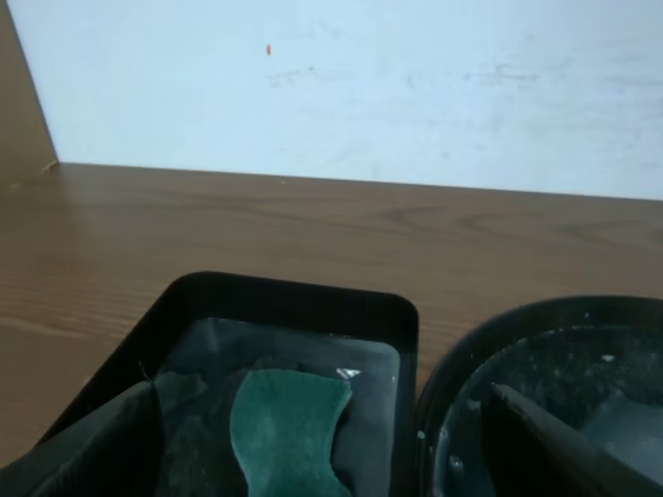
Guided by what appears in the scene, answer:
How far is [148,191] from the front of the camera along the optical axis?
59.3 centimetres

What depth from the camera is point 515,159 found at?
56.6cm

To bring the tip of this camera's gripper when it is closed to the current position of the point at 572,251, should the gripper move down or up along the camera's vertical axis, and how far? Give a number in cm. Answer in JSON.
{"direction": "up", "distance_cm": 3.0}

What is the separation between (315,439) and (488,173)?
445 mm

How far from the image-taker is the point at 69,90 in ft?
1.993

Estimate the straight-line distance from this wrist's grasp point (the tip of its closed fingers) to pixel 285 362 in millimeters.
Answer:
240

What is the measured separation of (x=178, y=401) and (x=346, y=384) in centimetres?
11.6

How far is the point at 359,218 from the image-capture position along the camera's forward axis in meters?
0.523

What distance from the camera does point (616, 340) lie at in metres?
0.340

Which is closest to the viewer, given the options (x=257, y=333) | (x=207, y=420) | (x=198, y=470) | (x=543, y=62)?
(x=198, y=470)

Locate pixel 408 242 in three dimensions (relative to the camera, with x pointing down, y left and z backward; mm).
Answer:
(-7, -80, -476)

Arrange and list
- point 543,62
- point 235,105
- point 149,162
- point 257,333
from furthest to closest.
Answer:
point 149,162
point 235,105
point 543,62
point 257,333

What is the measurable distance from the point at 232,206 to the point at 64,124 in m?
0.308

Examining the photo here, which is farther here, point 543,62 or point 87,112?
point 87,112

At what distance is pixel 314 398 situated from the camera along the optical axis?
0.864ft

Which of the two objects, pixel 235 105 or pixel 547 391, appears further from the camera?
pixel 235 105

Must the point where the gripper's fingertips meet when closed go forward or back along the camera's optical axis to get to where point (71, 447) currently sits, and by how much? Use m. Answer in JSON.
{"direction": "back", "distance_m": 0.031}

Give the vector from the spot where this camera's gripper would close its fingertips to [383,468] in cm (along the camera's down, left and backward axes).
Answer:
(9.3, -3.3, -16.3)

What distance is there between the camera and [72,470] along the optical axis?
0.063 metres

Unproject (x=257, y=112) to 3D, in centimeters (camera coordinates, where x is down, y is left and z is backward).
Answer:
(-17.8, 9.7, -58.4)

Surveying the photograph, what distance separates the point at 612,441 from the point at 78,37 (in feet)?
2.286

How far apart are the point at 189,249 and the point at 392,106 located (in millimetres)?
297

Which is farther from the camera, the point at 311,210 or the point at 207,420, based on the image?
the point at 311,210

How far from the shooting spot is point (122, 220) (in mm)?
524

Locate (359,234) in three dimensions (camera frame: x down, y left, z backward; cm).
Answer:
(-1.6, -3.0, -49.1)

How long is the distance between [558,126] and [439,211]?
176 millimetres

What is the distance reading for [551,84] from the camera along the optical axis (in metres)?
0.517
